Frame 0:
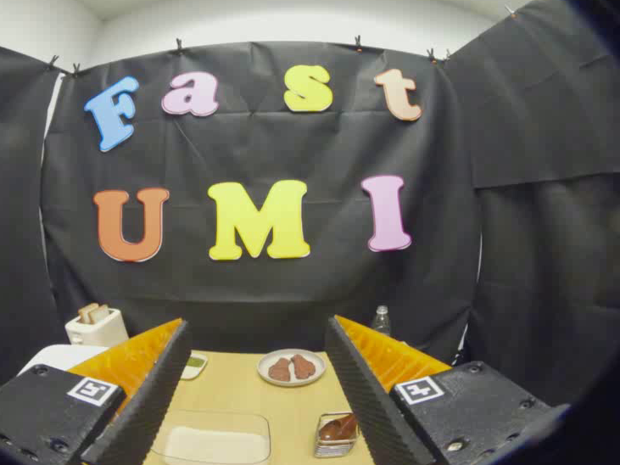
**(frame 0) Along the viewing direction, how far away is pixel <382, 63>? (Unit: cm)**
about 107.9 cm

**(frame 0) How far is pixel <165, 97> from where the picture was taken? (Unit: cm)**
about 87.9 cm

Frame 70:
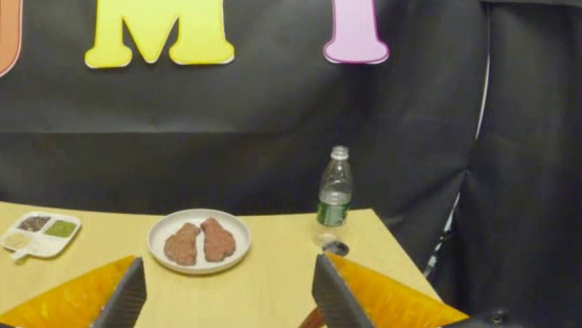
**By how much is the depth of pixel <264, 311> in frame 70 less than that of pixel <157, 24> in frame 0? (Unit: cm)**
50.1 cm

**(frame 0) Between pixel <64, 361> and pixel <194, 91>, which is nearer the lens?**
pixel <64, 361>

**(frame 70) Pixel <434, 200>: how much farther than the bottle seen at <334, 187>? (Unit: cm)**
about 40.5 cm

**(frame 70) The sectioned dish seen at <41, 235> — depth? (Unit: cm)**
about 55.3 cm

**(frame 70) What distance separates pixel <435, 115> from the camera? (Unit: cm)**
about 91.2 cm

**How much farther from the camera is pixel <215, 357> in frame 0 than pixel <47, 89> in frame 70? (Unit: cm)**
15.1 cm

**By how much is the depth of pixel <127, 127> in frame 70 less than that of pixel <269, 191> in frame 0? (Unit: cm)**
25.4 cm

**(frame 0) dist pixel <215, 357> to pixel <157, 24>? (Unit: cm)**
about 204.3 cm

